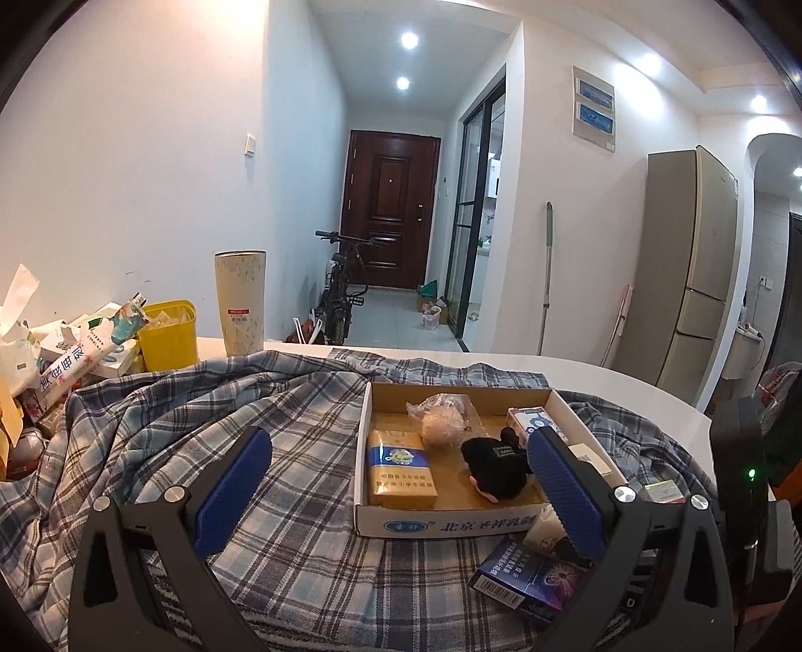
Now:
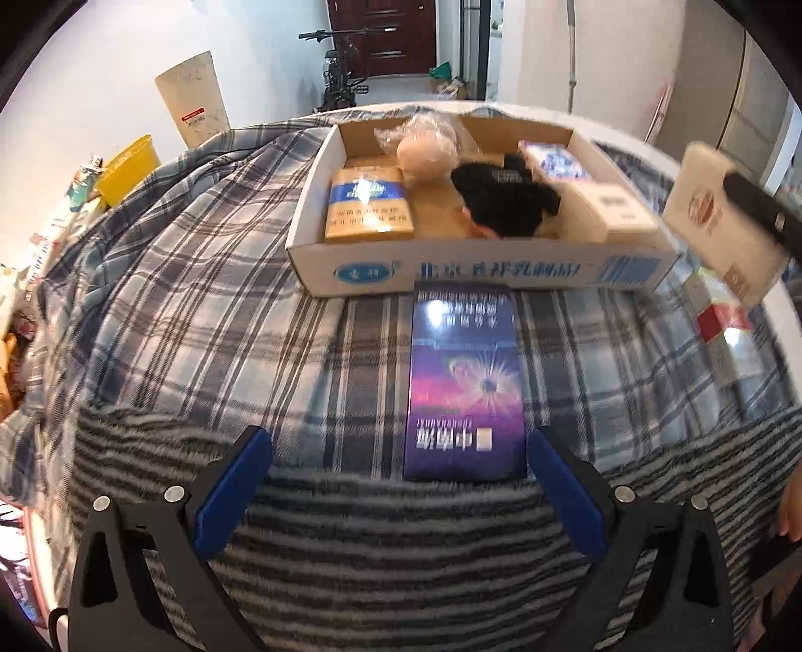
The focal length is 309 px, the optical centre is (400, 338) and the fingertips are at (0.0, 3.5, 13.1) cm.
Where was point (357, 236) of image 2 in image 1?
[398, 498]
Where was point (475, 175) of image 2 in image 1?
[480, 450]
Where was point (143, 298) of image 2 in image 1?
[186, 483]
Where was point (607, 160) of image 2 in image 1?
[577, 417]
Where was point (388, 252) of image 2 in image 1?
[425, 516]
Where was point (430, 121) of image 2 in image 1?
[449, 402]
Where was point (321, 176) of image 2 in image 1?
[364, 437]
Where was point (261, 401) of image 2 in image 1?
[319, 604]
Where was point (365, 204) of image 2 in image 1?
[401, 470]
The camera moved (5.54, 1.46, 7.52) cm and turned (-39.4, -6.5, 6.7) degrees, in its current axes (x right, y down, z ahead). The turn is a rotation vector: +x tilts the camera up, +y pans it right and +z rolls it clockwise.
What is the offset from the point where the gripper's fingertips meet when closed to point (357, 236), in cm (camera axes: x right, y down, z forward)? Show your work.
In image 1: (398, 498)
Lens distortion: small
With the camera's turn undone = (398, 498) rotated by (39.4, 6.5, -6.7) degrees = (438, 270)
Disparity in x = 438 - 357 = 81 px
Pixels from centre = 438 - 400 = 38 px
Depth = (focal length · move right - pixels from centre · move ahead) / disparity = (309 · 5.54 - 38 · 7.52) / 81 = (1711.86 - 285.76) / 81 = 1426.1 / 81 = 17.6 cm
Right of the camera ≈ -2.5 cm
Down from the camera ≈ -6.1 cm
From the fingertips = (right, down, depth) - fingertips = (-2.5, -6.1, 17.6) - (0.0, 3.5, 13.1) = (-2.5, -9.6, 4.5) cm
Is that point where the fingertips would close? no
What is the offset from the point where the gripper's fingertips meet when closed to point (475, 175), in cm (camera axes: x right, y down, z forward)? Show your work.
In image 1: (480, 450)
Lens distortion: significant, but it mostly cancels in the depth
With the camera's turn undone = (480, 450) rotated by (39.4, 6.5, -6.7) degrees = (521, 216)
Disparity in x = 521 - 475 = 46 px
Pixels from centre = 521 - 400 = 121 px
Depth = (focal length · move right - pixels from centre · move ahead) / disparity = (309 · 5.54 - 121 · 7.52) / 46 = (1711.86 - 909.92) / 46 = 801.94 / 46 = 17.4 cm
Right of the camera ≈ 4.8 cm
Down from the camera ≈ -10.4 cm
From the fingertips = (right, down, depth) - fingertips = (4.8, -10.4, 17.4) - (0.0, 3.5, 13.1) = (4.8, -13.9, 4.3) cm
Is that point where the fingertips would close? no
